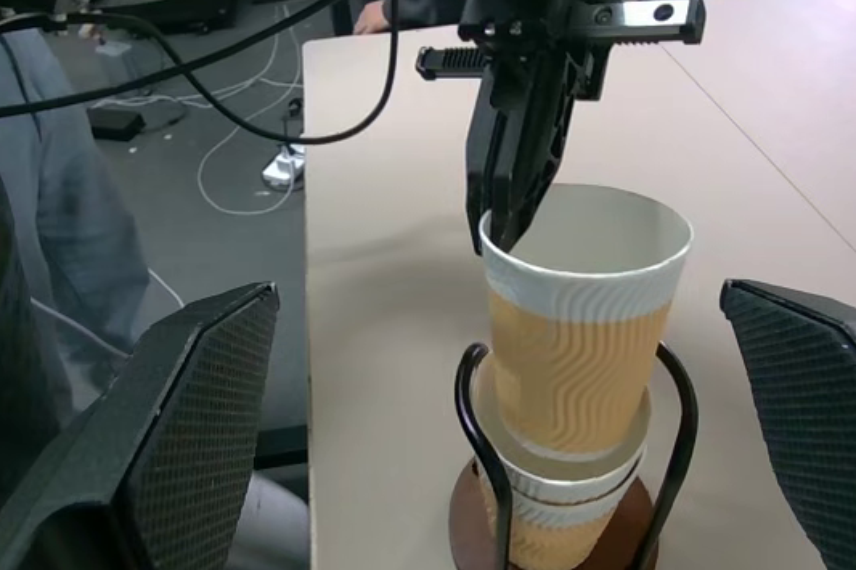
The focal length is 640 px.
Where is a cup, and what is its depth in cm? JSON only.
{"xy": [582, 291], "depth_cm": 18.0}
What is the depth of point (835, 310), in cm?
8.1
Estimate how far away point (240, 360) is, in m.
0.09
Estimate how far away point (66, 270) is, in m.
0.83
